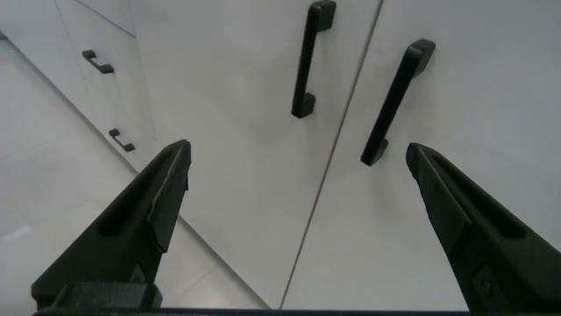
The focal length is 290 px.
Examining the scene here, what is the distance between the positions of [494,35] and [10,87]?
1.69 m

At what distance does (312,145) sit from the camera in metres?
0.29

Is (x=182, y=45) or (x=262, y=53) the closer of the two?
(x=262, y=53)

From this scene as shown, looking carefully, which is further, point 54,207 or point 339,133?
point 54,207

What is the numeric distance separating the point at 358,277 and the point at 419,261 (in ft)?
0.28

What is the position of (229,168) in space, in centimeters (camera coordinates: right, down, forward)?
(-7.3, 1.4, 41.1)

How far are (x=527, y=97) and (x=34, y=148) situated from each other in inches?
50.70

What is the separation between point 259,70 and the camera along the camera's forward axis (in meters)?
0.29

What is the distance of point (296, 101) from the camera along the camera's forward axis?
0.827ft

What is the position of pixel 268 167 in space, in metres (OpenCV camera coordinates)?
(-0.014, 0.011, 0.349)

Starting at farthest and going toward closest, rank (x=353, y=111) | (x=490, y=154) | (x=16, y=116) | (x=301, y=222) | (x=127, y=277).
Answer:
(x=16, y=116)
(x=301, y=222)
(x=353, y=111)
(x=490, y=154)
(x=127, y=277)

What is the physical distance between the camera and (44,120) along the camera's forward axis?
42.99 inches

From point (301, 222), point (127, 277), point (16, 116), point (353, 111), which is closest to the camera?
point (127, 277)

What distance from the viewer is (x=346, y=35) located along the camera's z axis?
0.716ft

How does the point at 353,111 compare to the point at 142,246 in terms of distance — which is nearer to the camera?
the point at 142,246

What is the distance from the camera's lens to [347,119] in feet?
0.82

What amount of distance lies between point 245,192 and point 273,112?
0.15 metres

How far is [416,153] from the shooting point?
114 mm

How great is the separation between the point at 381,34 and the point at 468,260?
16.6cm

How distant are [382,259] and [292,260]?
148 mm

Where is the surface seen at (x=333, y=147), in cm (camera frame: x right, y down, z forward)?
(5.1, -1.0, 27.2)

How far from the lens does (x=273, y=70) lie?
0.922 ft

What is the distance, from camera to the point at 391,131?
224mm
